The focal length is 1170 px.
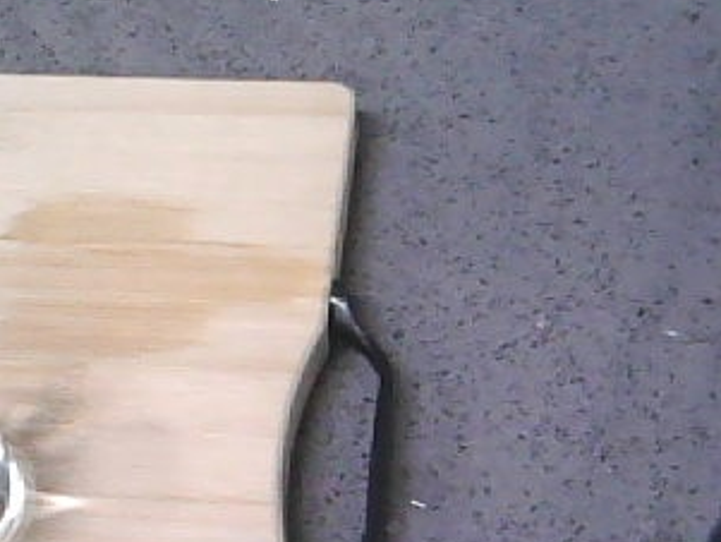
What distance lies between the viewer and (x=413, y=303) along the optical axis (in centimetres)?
36.5

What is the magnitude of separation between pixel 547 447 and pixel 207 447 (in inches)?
3.76

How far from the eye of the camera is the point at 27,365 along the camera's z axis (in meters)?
0.337

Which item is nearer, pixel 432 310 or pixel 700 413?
pixel 700 413

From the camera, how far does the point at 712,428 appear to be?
332mm

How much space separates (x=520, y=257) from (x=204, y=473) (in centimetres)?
12.5

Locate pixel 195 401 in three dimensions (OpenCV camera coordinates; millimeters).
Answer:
(-46, 36, 326)

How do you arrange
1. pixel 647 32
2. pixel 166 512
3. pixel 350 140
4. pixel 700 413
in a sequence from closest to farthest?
pixel 166 512 → pixel 700 413 → pixel 350 140 → pixel 647 32

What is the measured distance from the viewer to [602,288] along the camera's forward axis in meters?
0.364

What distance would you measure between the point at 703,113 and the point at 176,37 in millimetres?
195

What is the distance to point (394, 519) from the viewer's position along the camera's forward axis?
0.321 metres

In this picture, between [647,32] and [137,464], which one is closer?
[137,464]

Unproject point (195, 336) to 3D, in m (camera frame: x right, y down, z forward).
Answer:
(-0.048, 0.019, 0.339)

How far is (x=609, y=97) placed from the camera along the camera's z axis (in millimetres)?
414

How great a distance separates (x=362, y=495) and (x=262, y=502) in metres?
0.033

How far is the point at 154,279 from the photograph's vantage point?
13.90 inches

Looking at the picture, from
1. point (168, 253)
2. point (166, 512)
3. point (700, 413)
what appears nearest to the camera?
point (166, 512)

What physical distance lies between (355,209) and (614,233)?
0.084 m

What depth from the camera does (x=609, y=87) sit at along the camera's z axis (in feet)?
1.367

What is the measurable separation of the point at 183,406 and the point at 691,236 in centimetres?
16.9

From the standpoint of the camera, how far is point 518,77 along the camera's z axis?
423mm

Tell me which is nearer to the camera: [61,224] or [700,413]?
[700,413]

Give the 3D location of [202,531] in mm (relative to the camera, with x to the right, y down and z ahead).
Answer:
(-41, 67, 302)
